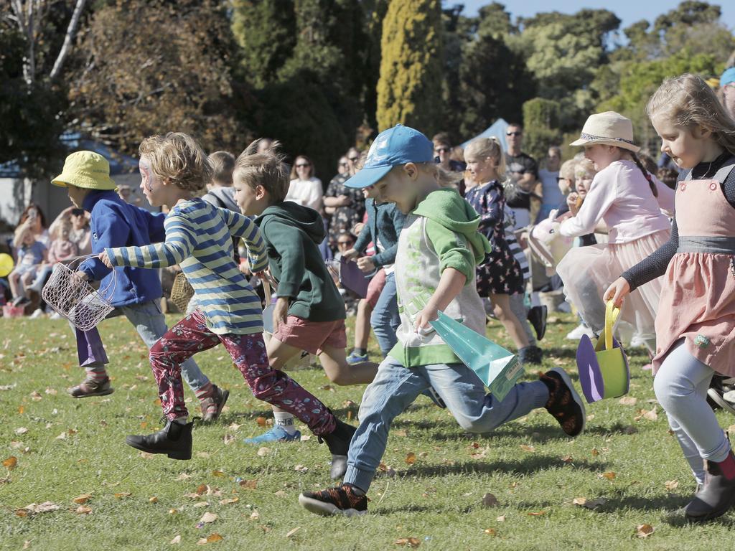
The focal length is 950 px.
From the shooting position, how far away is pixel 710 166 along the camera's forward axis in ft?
13.0

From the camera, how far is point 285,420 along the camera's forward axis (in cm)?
588

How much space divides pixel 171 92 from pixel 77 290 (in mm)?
17671

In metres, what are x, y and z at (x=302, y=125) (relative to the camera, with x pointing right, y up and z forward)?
(-1.95, 4.50, 28.55)

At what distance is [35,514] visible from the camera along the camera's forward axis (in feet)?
14.8

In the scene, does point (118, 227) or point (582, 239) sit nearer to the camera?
point (118, 227)

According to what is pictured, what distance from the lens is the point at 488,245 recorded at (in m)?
4.39

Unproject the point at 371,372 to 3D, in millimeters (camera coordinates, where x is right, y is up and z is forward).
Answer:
(25, -618, 6031)

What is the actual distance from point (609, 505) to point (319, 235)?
2.26 m

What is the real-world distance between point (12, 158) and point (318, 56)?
43.9ft

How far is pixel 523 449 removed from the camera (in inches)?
216

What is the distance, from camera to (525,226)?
38.5 feet

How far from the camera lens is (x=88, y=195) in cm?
637

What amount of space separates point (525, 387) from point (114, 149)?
69.7 ft

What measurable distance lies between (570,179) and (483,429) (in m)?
5.11

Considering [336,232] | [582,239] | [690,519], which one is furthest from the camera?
[336,232]

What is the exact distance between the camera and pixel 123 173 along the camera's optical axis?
21859 mm

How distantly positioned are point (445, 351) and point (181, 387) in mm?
1740

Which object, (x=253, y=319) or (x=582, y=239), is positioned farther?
(x=582, y=239)

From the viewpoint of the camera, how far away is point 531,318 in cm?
946

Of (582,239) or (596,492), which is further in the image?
(582,239)

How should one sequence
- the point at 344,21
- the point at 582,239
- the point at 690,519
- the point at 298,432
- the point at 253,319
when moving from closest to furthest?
the point at 690,519 → the point at 253,319 → the point at 298,432 → the point at 582,239 → the point at 344,21

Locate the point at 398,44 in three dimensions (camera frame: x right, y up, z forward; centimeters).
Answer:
(118, 873, 3588)
